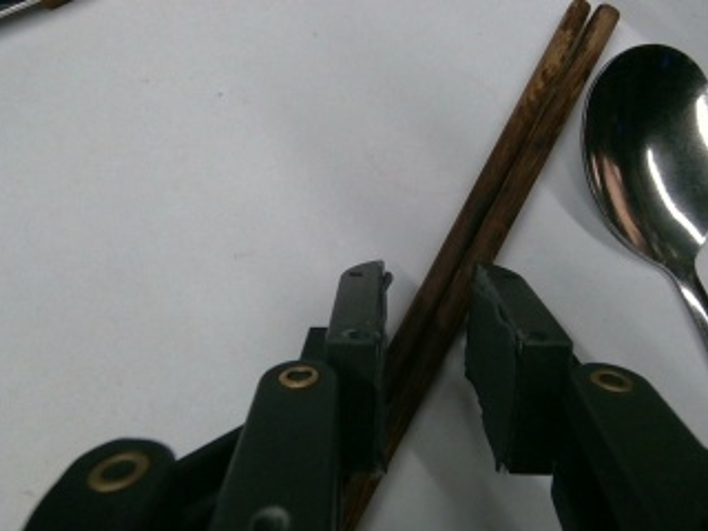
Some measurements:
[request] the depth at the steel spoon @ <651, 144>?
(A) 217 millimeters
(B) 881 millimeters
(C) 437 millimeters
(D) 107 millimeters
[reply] (D)
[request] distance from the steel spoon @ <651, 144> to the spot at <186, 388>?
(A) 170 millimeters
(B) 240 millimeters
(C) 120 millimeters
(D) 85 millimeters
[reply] (C)
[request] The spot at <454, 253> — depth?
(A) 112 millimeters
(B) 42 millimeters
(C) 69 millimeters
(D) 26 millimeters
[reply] (A)
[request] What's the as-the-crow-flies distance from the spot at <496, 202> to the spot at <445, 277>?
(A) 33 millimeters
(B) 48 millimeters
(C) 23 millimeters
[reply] (C)
